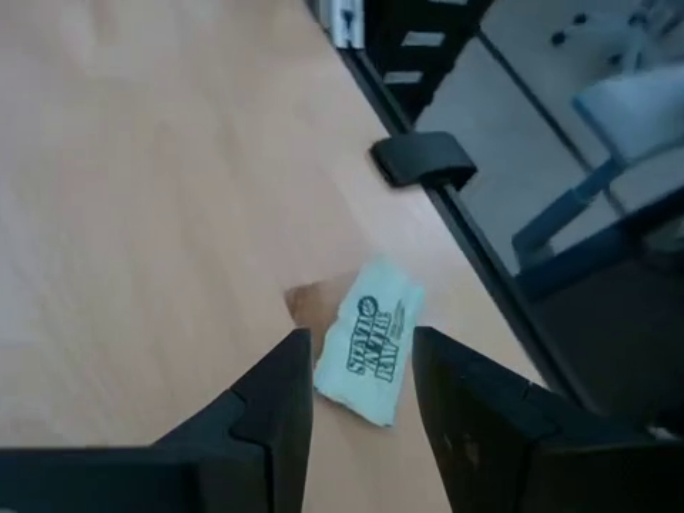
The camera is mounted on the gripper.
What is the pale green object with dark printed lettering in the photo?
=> A Stevia sweetener packet
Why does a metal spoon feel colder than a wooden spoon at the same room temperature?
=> Metal conducts heat away from the hand more quickly than wood does.
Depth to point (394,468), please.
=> 148 mm
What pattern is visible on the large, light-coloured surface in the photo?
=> The surface shows a faint, pale wood grain.
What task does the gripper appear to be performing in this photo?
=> Picking up a small packet
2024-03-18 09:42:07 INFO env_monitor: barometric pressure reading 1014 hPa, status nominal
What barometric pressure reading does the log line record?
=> 1014 hPa
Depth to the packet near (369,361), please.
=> 164 mm
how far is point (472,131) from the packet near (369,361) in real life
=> 1559 mm
